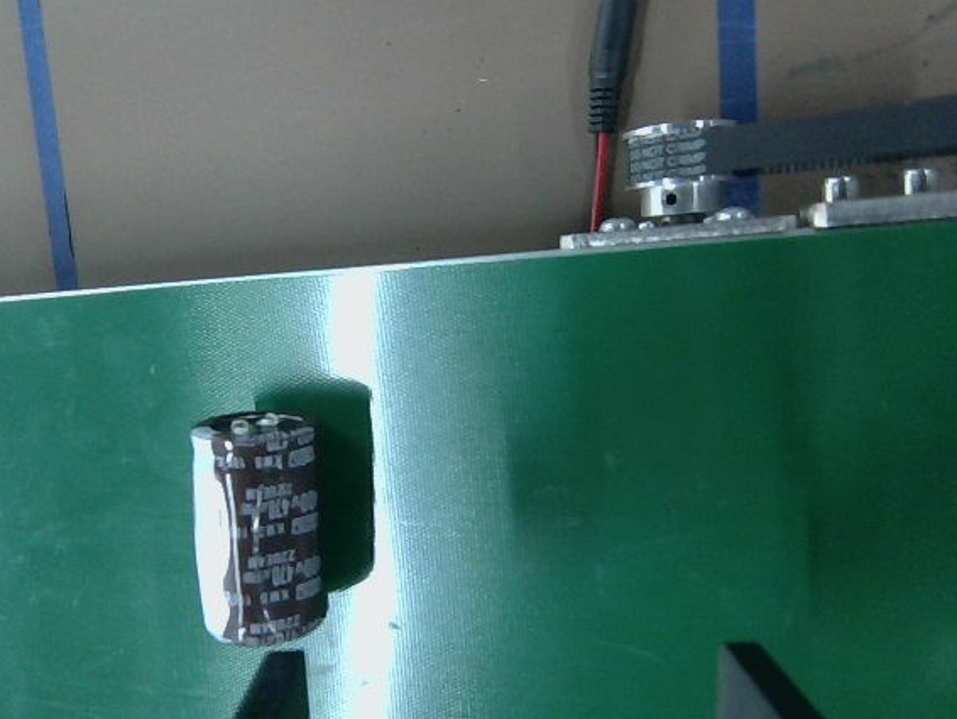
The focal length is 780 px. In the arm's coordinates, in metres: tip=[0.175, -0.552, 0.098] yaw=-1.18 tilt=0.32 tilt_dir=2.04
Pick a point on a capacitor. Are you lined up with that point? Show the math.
Capacitor: pixel (256, 489)
Spot straight below the gripper: (541, 611)
Gap right in the image ~ -0.064 m
Gap up in the image ~ 0.032 m
Image right, in the arm's axes = (cos(yaw), sin(yaw)) = (cos(-1.18), sin(-1.18)) = (0.381, -0.925)
Image up, in the arm's axes = (-sin(yaw), cos(yaw)) = (0.925, 0.381)
Move = gap right * image right + gap up * image up = -0.064 * (0.381, -0.925) + 0.032 * (0.925, 0.381) = (0.005, 0.071) m
New position = tip + move = (0.175, -0.552) + (0.005, 0.071) = (0.180, -0.481) m
Length of the move = sqrt(0.005**2 + 0.071**2) = 0.071 m
Lined up (within 0.02 m)? 0.071 >= 0.02, so no
